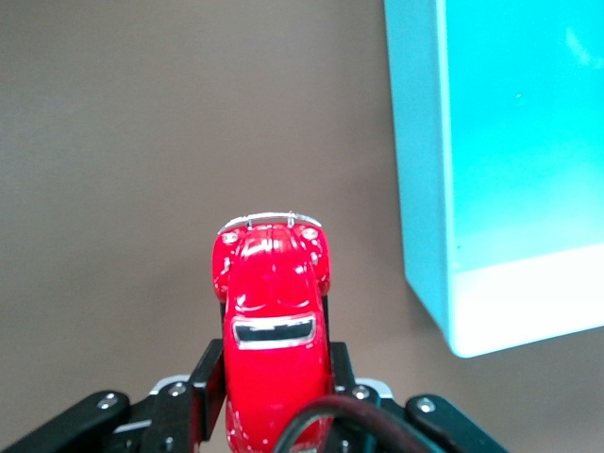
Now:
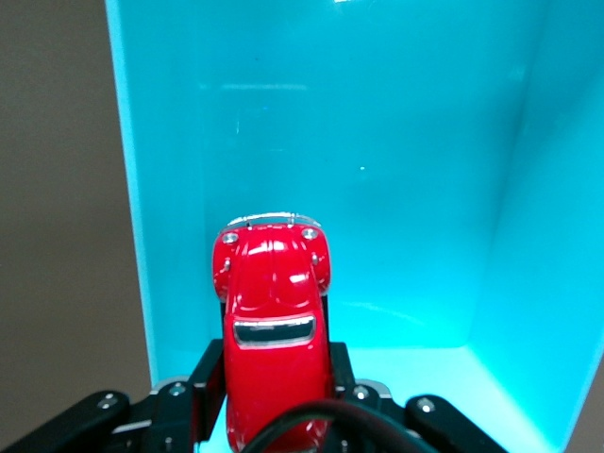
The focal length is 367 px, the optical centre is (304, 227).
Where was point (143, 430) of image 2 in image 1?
on the gripper
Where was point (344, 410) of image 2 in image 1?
on the gripper
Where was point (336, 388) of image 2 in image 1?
on the gripper
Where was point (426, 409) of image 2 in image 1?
on the gripper
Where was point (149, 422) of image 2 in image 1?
on the gripper
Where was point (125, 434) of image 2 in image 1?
on the gripper
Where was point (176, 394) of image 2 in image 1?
on the gripper
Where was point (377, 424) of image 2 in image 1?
on the gripper
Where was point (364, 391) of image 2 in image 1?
on the gripper
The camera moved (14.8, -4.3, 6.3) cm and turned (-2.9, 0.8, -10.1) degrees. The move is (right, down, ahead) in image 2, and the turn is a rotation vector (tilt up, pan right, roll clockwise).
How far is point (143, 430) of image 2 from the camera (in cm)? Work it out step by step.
Same point in image 1: it moves with the camera, so can't triangulate
Estimated depth: about 10.2 cm
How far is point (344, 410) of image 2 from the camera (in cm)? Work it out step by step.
Same point in image 1: it moves with the camera, so can't triangulate
Estimated depth: about 9.9 cm
